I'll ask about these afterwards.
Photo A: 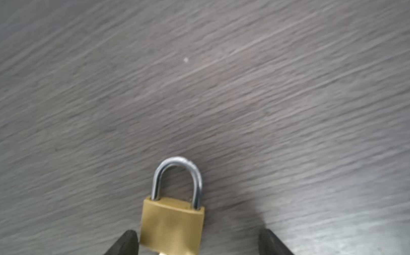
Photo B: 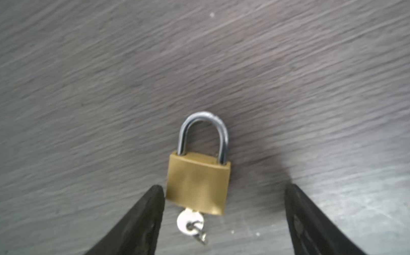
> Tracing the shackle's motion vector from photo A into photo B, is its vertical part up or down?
up
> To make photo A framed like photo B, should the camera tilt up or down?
down
